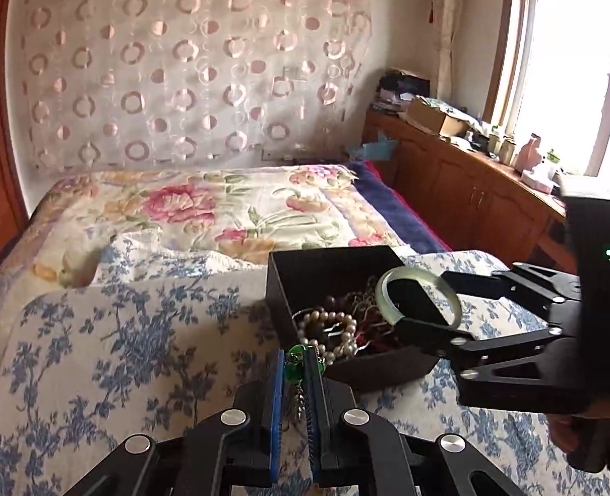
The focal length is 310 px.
Prompt: I'd like the distance from the camera to the spot at (78,209).
1) 134.5 cm 2) 87.9 cm
Response: 2) 87.9 cm

Prompt: Do you think the spot at (87,64) or the spot at (456,309) is closer to the camera?
1) the spot at (456,309) 2) the spot at (87,64)
Response: 1) the spot at (456,309)

Prompt: Along the viewing direction, how far away is the spot at (352,376)?
1) 20.5 cm 2) 4.0 cm 3) 6.9 cm 4) 11.9 cm
Response: 1) 20.5 cm

